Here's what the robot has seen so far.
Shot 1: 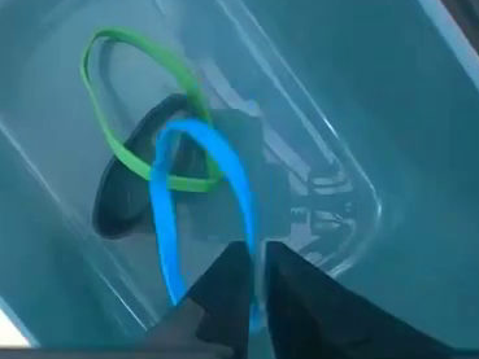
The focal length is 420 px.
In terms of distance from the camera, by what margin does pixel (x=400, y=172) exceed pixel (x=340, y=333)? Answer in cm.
9.4
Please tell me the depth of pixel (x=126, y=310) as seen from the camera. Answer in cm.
16.8
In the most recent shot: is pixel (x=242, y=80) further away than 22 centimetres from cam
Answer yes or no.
no
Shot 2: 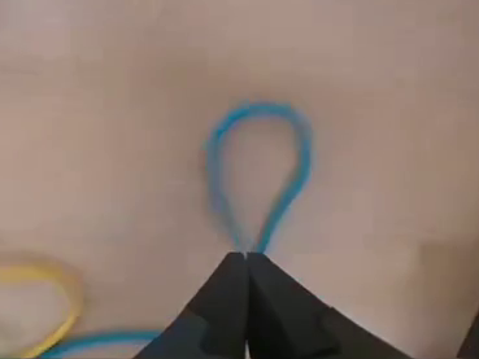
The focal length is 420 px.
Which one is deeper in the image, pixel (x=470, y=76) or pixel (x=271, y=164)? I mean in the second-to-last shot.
pixel (x=271, y=164)
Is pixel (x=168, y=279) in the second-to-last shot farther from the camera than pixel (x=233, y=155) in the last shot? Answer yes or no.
yes
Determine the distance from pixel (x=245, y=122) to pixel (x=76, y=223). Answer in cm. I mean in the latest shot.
4.9
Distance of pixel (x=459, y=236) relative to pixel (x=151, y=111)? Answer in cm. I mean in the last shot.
9.5
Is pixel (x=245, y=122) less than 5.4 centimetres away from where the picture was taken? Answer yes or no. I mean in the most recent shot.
no
